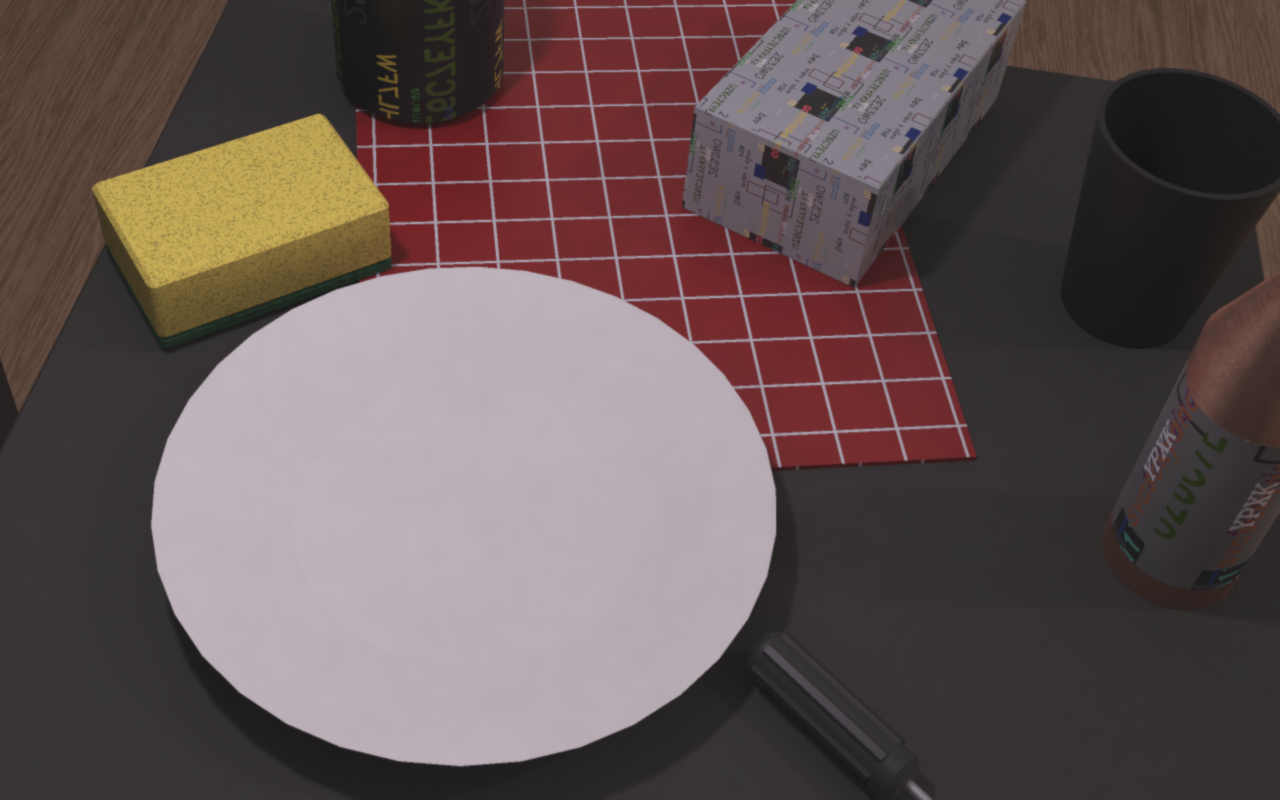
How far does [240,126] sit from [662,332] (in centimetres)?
25.8

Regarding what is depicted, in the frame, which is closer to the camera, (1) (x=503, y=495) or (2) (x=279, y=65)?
(1) (x=503, y=495)

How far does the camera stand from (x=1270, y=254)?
1729 mm

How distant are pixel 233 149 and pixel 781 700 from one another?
13.87 inches

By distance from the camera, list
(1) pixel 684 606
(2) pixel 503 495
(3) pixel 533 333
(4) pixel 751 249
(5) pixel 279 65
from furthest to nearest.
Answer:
(5) pixel 279 65 → (4) pixel 751 249 → (3) pixel 533 333 → (2) pixel 503 495 → (1) pixel 684 606

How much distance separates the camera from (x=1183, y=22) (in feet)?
6.531

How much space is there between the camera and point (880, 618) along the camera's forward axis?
652 mm

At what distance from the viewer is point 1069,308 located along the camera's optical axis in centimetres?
76.9

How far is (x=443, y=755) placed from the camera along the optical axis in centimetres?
56.9

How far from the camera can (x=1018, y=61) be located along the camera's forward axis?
6.281 feet

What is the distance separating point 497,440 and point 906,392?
0.185 meters

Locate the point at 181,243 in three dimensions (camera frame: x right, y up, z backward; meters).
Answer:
(-0.197, 0.067, -0.698)

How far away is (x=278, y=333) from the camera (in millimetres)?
692

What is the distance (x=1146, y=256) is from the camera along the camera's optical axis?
709mm

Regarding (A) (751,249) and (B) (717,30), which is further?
(B) (717,30)

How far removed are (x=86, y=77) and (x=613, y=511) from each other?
131.1 centimetres

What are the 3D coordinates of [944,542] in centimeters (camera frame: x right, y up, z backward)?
(12.7, -5.9, -67.9)
